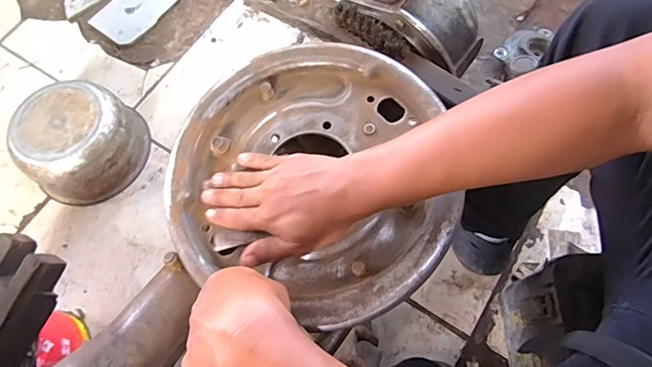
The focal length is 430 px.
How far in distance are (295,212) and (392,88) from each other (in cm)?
18.2

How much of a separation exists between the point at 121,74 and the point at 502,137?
89.0 centimetres

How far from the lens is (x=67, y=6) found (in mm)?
1025

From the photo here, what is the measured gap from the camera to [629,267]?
39.7 cm

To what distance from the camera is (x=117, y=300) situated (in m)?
0.764

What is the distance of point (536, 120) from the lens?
0.961 feet

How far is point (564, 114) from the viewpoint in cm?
28.3

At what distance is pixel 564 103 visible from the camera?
283 millimetres

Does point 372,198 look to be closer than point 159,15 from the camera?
Yes

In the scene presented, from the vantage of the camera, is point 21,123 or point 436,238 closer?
point 436,238

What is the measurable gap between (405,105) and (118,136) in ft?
1.868

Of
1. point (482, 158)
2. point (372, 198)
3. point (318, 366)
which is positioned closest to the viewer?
point (318, 366)

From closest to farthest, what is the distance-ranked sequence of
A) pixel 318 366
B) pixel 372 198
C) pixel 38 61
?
pixel 318 366 → pixel 372 198 → pixel 38 61

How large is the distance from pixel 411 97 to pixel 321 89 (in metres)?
0.100

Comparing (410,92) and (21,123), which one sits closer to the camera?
(410,92)

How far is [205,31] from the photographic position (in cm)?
98.3

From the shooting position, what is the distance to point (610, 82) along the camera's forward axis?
0.272m

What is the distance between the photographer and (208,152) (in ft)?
1.527

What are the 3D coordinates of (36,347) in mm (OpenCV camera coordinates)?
(-406, 230, 597)

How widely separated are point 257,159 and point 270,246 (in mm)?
95

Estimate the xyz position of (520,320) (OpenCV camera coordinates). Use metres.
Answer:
(0.289, 0.204, 0.635)

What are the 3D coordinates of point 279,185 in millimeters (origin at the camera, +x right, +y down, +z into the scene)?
(-42, 2, 387)

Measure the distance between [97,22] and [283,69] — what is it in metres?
0.758
